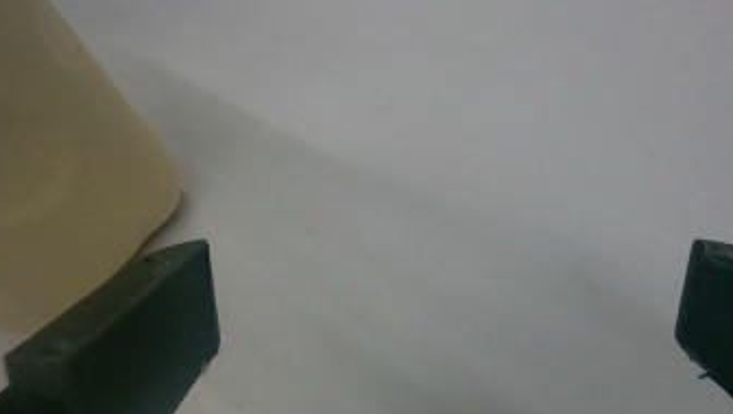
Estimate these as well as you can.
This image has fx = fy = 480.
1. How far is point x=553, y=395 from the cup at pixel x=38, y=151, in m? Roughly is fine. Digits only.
0.16
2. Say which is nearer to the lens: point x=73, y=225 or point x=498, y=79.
point x=73, y=225
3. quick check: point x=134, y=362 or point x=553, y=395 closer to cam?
point x=134, y=362
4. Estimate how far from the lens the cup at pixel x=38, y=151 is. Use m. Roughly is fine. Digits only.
0.14
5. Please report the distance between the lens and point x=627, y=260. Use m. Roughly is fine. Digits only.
0.15
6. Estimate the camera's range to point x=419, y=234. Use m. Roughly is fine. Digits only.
0.17
